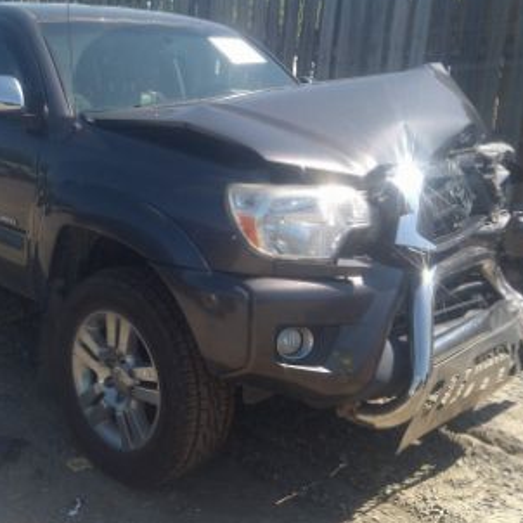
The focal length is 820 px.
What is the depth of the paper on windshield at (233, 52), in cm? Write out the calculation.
Opposite edges: (208, 38), (265, 61)
Actual size ≈ 34.9 cm
Size in the image = √((265 − 208)² + (61 − 38)²) = 61 px
Depth = focal length × actual size / size in the image = 820 × 34.9 / 61 = 469.1 cm
